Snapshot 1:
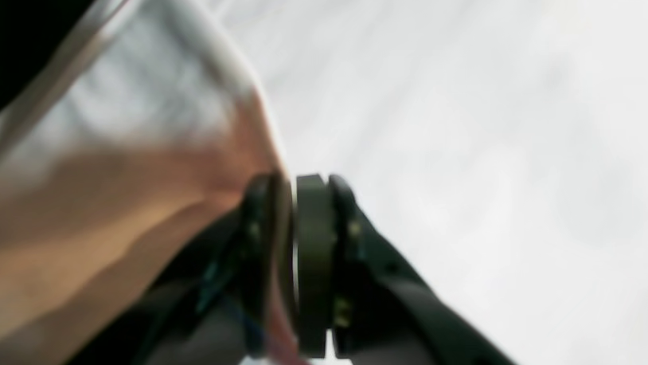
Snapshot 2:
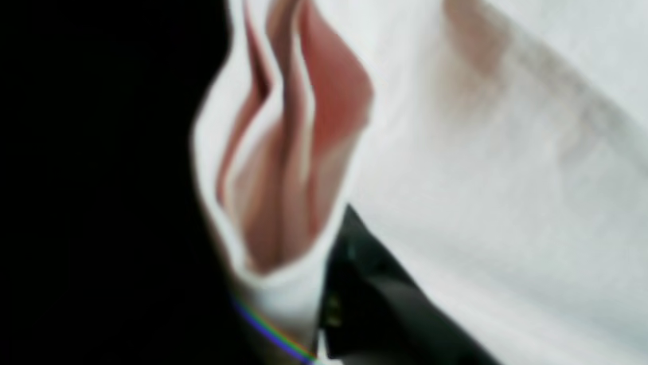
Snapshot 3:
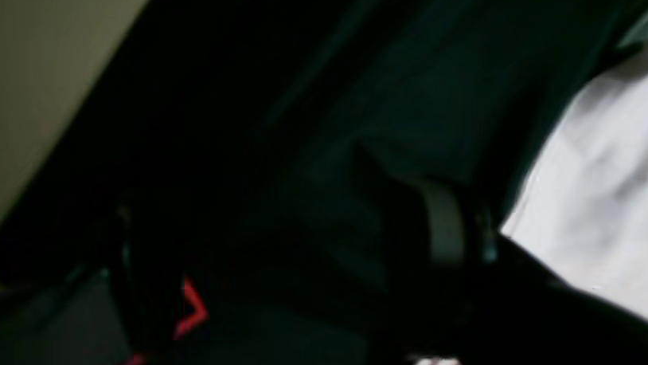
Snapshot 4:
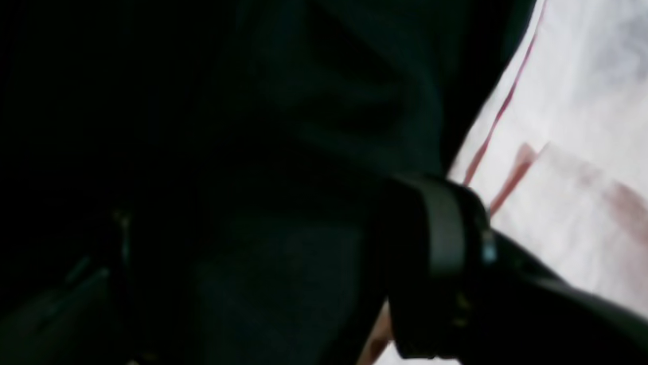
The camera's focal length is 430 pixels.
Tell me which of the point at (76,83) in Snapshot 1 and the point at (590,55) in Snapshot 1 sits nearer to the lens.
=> The point at (76,83) in Snapshot 1
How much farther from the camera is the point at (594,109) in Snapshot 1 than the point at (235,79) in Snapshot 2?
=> 85 mm
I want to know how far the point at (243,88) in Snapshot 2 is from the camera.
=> 115 mm
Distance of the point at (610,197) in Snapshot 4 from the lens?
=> 184 mm
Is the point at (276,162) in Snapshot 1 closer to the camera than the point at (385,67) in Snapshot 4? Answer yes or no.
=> Yes
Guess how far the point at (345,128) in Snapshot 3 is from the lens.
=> 241 mm
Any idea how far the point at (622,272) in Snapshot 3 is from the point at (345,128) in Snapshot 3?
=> 181 mm
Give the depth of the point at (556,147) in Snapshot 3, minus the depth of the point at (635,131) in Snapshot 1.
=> 93 mm
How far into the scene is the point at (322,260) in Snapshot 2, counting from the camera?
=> 94 mm
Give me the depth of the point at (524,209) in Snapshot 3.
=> 266 mm
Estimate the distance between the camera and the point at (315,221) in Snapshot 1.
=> 101 mm
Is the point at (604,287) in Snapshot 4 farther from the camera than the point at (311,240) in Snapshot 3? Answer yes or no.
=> No
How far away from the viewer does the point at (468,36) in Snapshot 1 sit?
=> 190 mm
